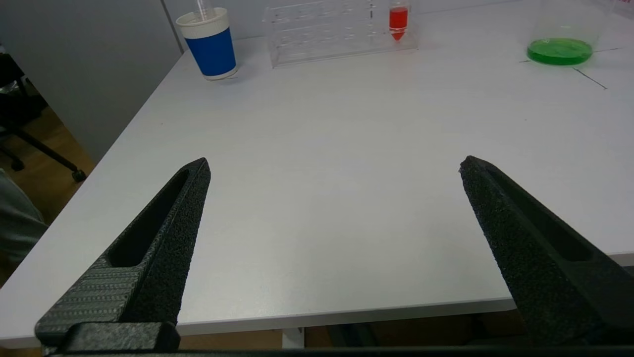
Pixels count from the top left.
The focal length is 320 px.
### Need depth of the point at (600,201) from the camera. Answer in a sentence.
The distance from the camera to the point at (600,201) is 25.1 cm.

### What's the distance to the point at (277,61) from the camera position? Answer in a sentence.
The distance between the lens and the point at (277,61) is 54.5 cm.

### What is the direct line distance between the point at (277,61) and the point at (614,51)? Answer in a sentence.
The vector from the point at (277,61) to the point at (614,51) has a length of 48.0 cm.

### At what distance from the camera does the point at (68,82) appear? Tell me briefly.
The depth of the point at (68,82) is 82.6 cm.

### Assess if the point at (111,164) is at a larger distance from the camera than the point at (30,332). Yes or no?
Yes

### Please determine whether the point at (614,51) is closer to the camera than the point at (587,89). Yes or no?
No

